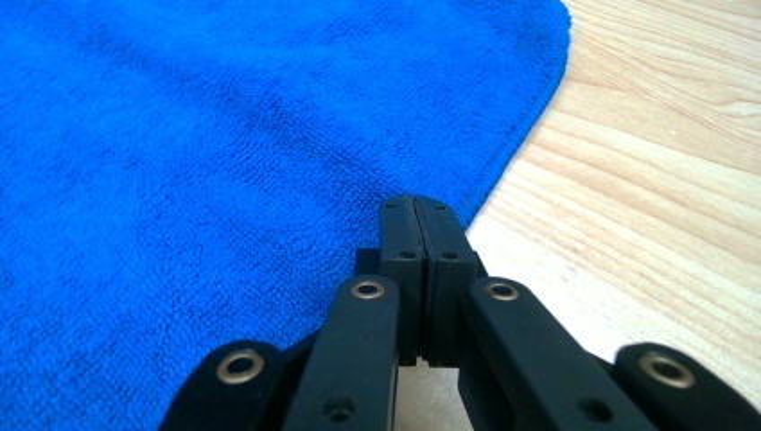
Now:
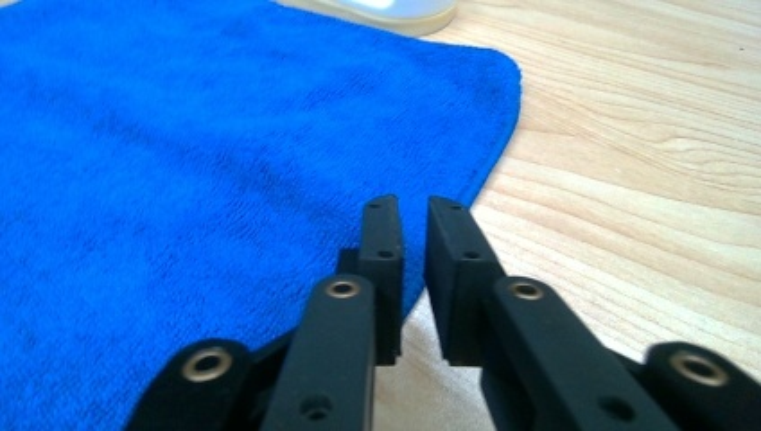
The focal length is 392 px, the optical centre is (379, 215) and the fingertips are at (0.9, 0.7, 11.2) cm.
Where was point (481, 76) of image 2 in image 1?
[526, 20]
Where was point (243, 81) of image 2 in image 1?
[254, 6]
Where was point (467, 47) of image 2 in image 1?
out of view
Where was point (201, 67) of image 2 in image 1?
out of view
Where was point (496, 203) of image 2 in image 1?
[538, 159]
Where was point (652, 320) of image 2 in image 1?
[706, 297]
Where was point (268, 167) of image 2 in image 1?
[280, 103]
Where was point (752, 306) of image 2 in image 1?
out of view
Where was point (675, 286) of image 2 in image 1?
[732, 262]
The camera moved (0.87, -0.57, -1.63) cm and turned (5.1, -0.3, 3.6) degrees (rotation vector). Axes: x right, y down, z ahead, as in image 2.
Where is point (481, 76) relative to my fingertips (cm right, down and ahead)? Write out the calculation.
Match in image 1: (526, 20)
Lens distortion: small
Corrected for the turn = (526, 20) rotated by (-5.1, 0.3, -3.6) degrees = (511, 53)
Disparity in x = 511 - 481 = 30 px
Pixels from centre = 511 - 379 = 132 px
Depth = (focal length · move right - pixels from centre · move ahead) / disparity = (392 · 0.87 - 132 · (-1.63)) / 30 = (341.04 - (-215.16)) / 30 = 556.2 / 30 = 18.5 cm
Right of the camera = (x - centre x) · depth / focal length = (481 - 379) · 18.5 / 392 = 4.8 cm
Down from the camera = (y - centre y) · depth / focal length = (76 - 215) · 18.5 / 392 = -6.6 cm
From the fingertips = (right, down, depth) - fingertips = (4.8, -6.6, 18.5) - (0.9, 0.7, 11.2) = (3.9, -7.3, 7.3) cm
If I closed now, would that point be between the fingertips? no
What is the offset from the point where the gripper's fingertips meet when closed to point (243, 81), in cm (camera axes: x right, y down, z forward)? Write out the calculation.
Match in image 1: (254, 6)
Lens distortion: small
Corrected for the turn = (254, 6) rotated by (-5.1, 0.3, -3.6) degrees = (250, 57)
Disparity in y = 57 - 81 = -24 px
Pixels from centre = 57 - 215 = -158 px
Depth = (focal length · move down - pixels from centre · move ahead) / disparity = (392 · (-0.57) - (-158) · (-1.63)) / (-24) = (-223.44 - 257.54) / (-24) = -480.98 / (-24) = 20.0 cm
Right of the camera = (x - centre x) · depth / focal length = (243 - 379) · 20.0 / 392 = -6.9 cm
Down from the camera = (y - centre y) · depth / focal length = (81 - 215) · 20.0 / 392 = -6.8 cm
From the fingertips = (right, down, depth) - fingertips = (-6.9, -6.8, 20.0) - (0.9, 0.7, 11.2) = (-7.8, -7.5, 8.8) cm
If I closed now, would that point be between the fingertips? no
